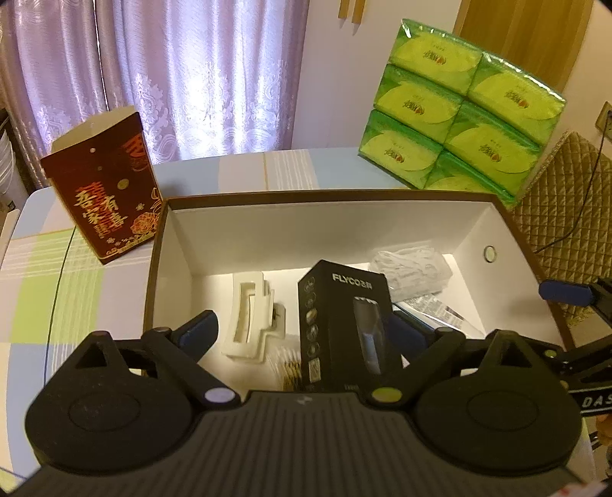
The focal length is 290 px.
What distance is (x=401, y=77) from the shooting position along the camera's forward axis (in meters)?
0.361

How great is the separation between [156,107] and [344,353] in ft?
4.134

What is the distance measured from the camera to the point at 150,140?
3.648 feet

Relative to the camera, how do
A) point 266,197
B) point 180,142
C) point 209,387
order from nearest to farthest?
point 209,387, point 266,197, point 180,142

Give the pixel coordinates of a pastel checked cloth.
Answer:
(57, 275)

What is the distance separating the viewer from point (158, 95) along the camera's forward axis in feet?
3.235

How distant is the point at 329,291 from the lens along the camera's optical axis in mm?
236

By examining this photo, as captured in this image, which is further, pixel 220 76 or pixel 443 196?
pixel 220 76

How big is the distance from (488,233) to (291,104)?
112.6 centimetres

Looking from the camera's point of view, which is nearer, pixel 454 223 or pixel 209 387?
pixel 209 387

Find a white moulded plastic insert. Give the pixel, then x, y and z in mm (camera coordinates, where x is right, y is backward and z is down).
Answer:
(248,320), at (-51, -251, 69)

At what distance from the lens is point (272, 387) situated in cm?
23.9

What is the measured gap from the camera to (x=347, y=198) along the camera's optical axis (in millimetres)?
243

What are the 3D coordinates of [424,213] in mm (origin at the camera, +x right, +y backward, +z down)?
(124, -276, -33)

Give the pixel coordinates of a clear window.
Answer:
(368, 331)

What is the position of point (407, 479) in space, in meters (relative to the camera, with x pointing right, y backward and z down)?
(0.018, -0.035, 0.041)

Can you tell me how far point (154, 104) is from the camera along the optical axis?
100.6 cm

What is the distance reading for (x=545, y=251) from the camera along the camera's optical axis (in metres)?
0.604

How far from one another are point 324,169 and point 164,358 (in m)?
0.409

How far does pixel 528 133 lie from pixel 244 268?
1.326 ft
